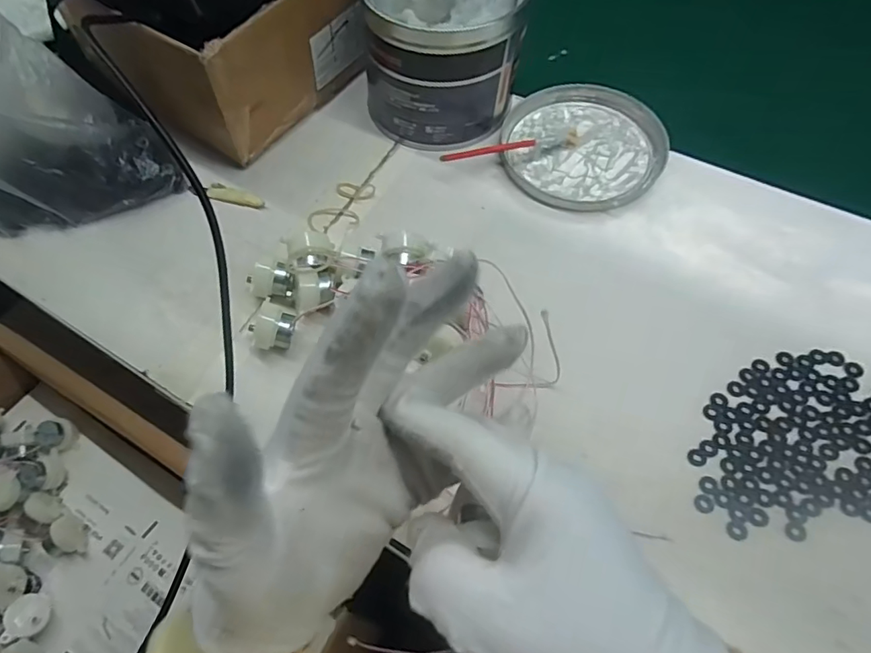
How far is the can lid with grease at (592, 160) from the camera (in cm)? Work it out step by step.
Edges: (499, 140), (669, 140)
Real span ≈ 14.4 cm
Apparent span = 669 - 499 = 170 px
Focal length ≈ 510 px
Depth = focal length · real span / apparent span = 510 · 14.4 / 170 = 43.2 cm
